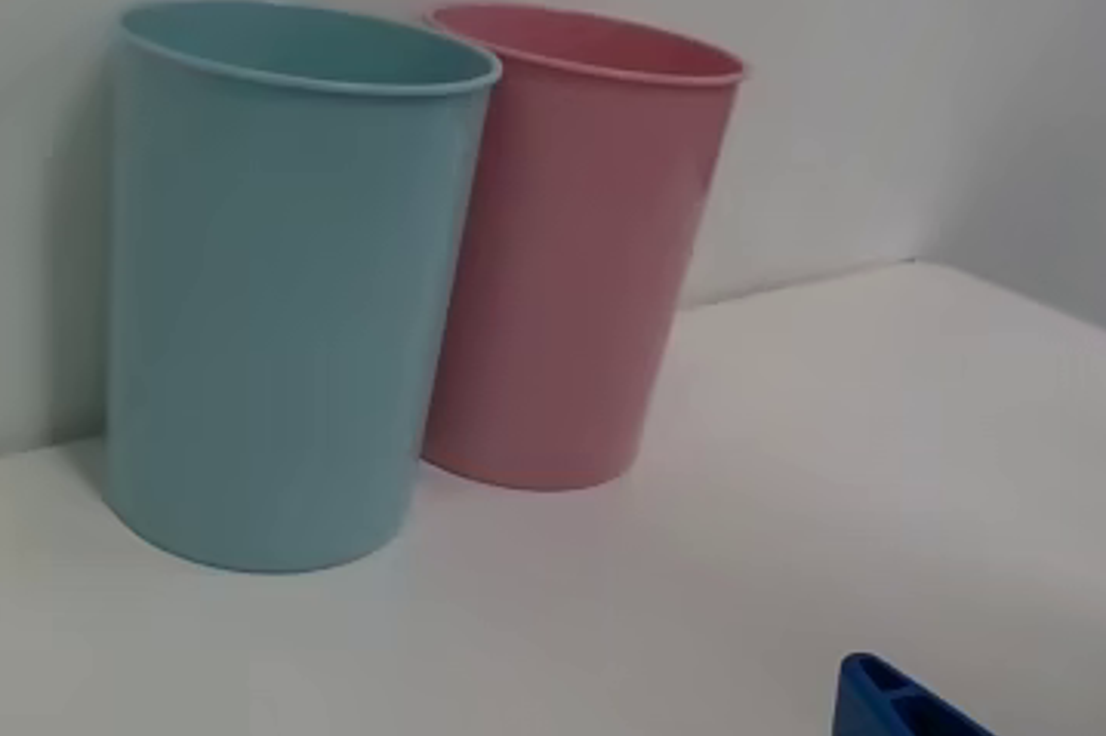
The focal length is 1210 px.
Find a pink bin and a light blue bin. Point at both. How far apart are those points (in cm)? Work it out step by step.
Pink bin: pixel (568, 244), depth ≈ 58.5 cm
Light blue bin: pixel (284, 278), depth ≈ 48.7 cm
Gap in the image plane ≈ 13.0 cm
Depth gap = 58.5 - 48.7 = 9.8 cm
Total distance = √(gap in the image plane² + depth gap²) = √(13.0² + 9.8²) = 16.3 cm
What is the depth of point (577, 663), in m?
0.517
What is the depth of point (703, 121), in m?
0.582
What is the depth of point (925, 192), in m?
1.061
